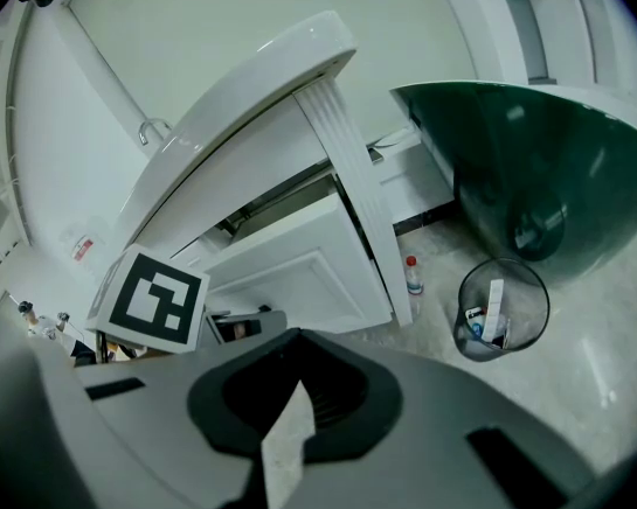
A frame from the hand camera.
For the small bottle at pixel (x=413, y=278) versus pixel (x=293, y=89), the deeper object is the small bottle at pixel (x=413, y=278).
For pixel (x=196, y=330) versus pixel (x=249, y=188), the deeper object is pixel (x=249, y=188).
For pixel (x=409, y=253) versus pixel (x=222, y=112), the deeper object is pixel (x=409, y=253).
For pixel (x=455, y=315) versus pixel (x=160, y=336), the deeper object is pixel (x=455, y=315).
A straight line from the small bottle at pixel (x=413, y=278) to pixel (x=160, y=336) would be 639 millimetres long.
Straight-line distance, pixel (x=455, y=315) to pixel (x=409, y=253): 332 millimetres.
